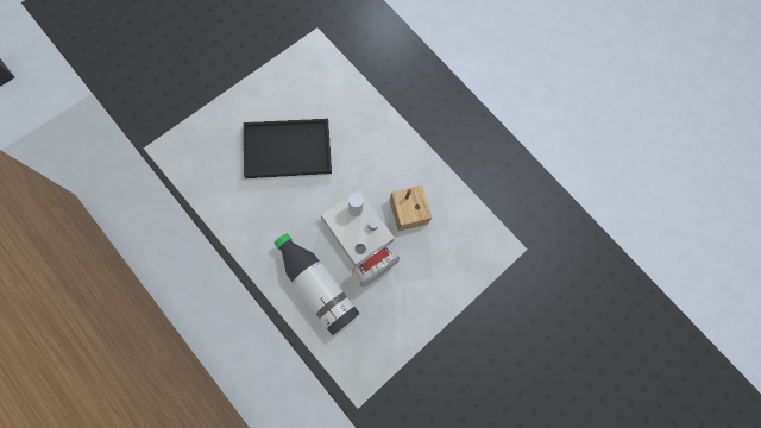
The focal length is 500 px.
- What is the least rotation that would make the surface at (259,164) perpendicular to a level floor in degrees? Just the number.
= 90
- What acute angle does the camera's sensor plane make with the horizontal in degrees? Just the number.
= 16
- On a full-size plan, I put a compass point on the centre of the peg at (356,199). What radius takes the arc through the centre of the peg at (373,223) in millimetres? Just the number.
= 44
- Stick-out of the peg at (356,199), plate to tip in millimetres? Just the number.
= 63
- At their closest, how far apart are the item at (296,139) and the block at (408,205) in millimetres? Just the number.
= 121
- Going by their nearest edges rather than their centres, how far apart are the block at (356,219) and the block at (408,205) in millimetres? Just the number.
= 19
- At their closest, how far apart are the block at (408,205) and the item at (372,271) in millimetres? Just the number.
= 41
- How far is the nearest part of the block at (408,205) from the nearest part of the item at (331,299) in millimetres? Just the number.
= 151
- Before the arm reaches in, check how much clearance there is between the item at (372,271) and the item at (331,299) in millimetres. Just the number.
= 29
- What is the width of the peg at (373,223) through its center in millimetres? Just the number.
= 18
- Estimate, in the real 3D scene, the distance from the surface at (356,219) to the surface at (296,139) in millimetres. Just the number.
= 204
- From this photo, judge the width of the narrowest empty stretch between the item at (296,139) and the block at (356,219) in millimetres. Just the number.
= 63
